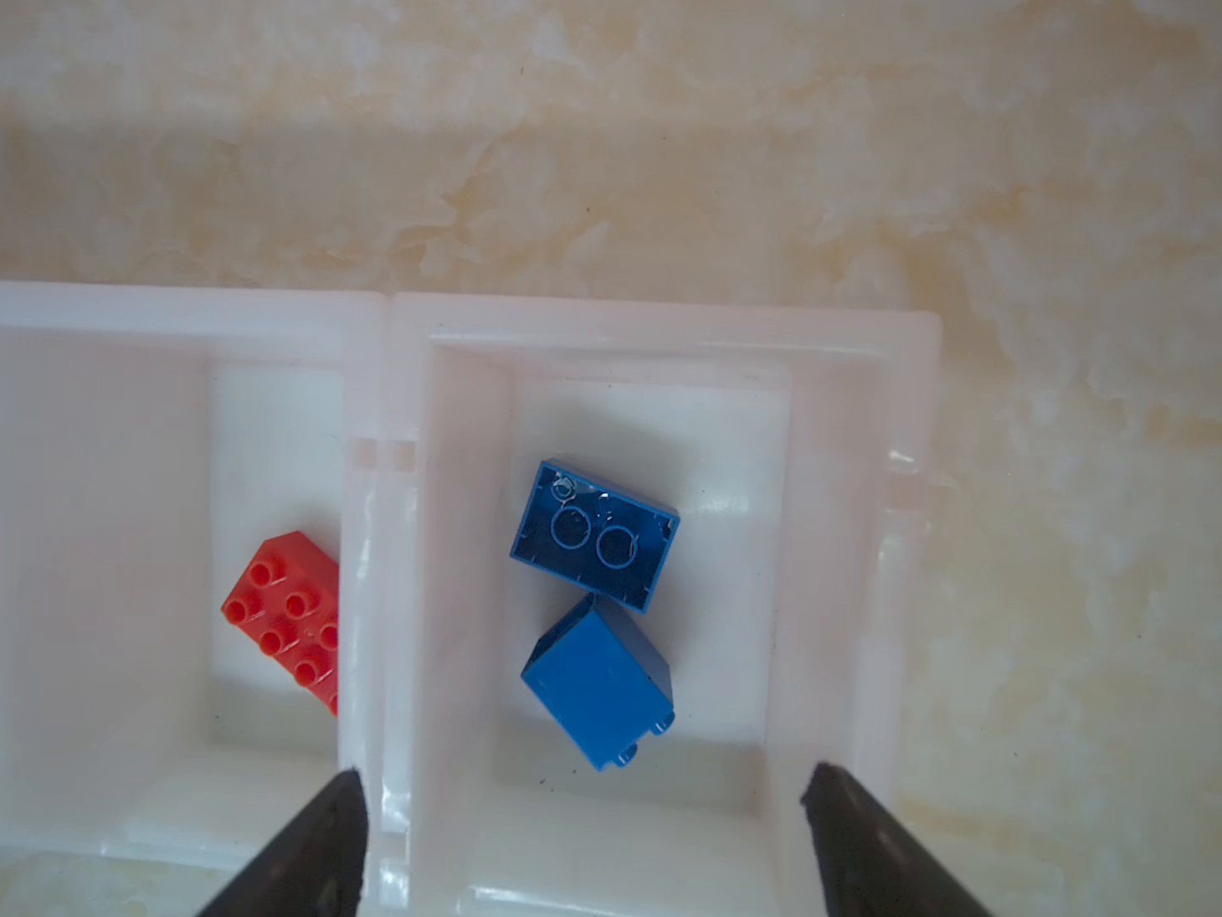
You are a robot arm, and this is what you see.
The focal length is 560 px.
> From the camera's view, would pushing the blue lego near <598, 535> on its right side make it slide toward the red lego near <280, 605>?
yes
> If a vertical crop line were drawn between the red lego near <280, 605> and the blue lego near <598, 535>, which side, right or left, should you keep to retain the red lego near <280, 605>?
left
